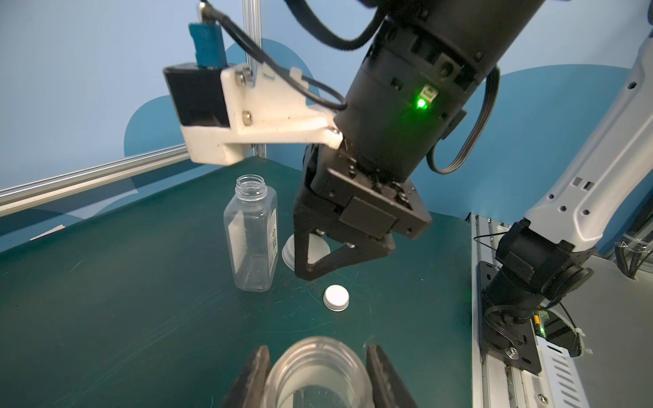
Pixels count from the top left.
The open bottle at (317, 374) is at a depth of 9 cm.
The surface at (528, 65) is at a depth of 43 cm.
The surface at (402, 282) is at a depth of 40 cm.
